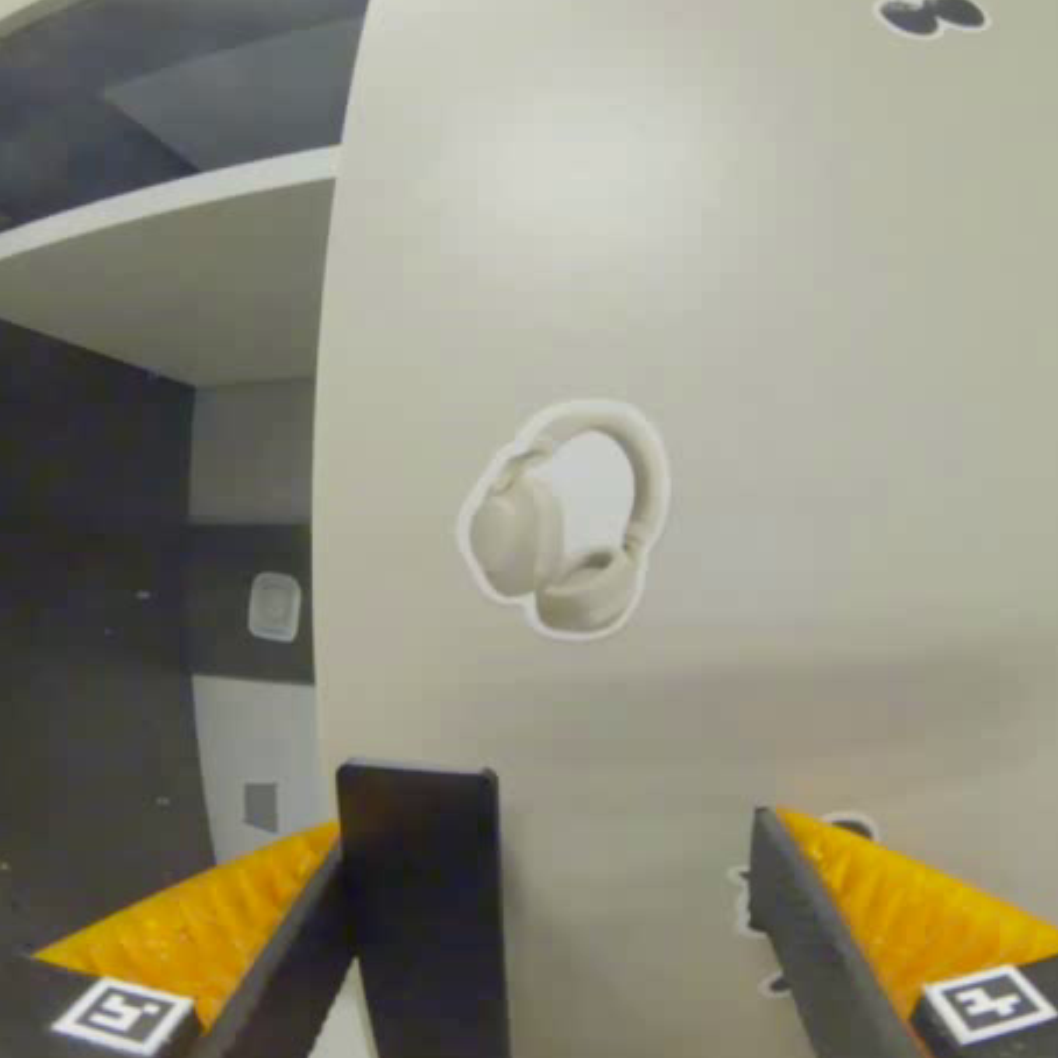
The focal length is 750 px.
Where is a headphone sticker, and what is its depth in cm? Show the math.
Position in the image: (579, 586)
Opposite edges: (474, 483), (653, 542)
Size in pixels = sqrt((653 - 474)^2 + (542 - 483)^2) = 188 px
Physical size ≈ 3.8 cm
Depth = focal length * physical size / size in pixels = 750 * 3.8 / 188 = 15.2 cm
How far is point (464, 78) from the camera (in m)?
0.161
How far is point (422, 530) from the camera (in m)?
0.151
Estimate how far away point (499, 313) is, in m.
0.153
